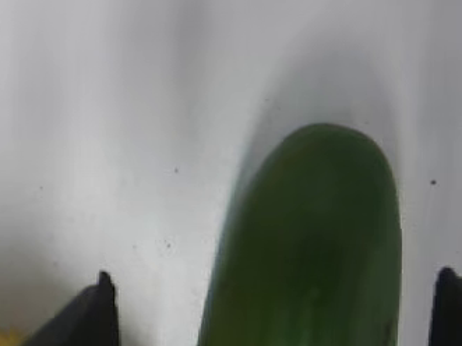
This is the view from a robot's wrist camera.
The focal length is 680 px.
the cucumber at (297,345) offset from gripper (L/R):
Right by 0.5 cm
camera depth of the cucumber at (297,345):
13.6 cm
